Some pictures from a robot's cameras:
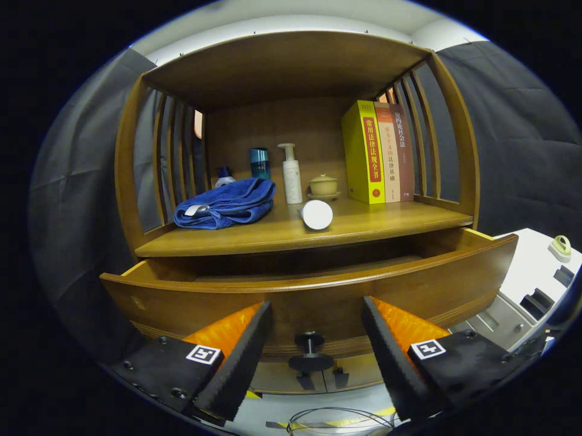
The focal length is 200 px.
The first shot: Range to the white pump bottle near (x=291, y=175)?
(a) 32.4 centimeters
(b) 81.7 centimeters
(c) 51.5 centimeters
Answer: c
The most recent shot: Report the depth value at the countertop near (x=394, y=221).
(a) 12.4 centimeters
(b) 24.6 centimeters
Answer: b
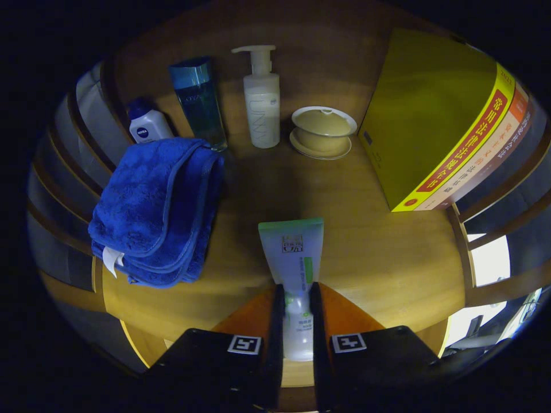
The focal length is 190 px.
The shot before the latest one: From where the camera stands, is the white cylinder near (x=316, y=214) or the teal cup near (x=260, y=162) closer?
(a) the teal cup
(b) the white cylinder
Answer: b
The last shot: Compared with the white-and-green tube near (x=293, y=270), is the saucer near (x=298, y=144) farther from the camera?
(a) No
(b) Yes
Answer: b
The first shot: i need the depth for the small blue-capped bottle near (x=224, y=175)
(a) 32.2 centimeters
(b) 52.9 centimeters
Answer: b
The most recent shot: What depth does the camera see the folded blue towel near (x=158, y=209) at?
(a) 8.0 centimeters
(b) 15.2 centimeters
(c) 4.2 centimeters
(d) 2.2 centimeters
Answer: b
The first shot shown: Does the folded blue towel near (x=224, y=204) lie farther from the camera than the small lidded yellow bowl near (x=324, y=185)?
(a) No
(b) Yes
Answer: a
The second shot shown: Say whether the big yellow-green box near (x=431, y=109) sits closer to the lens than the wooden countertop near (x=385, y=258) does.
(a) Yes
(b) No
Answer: a
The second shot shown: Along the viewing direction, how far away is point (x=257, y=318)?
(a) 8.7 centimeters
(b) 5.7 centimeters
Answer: a
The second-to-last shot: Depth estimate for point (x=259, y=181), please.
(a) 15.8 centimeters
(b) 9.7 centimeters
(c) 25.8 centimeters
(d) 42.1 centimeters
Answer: d
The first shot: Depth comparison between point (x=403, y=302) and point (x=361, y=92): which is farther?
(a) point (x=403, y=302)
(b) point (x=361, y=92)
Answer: b
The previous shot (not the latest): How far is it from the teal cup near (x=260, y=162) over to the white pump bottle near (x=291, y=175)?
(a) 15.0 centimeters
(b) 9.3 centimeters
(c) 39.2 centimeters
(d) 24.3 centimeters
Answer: b
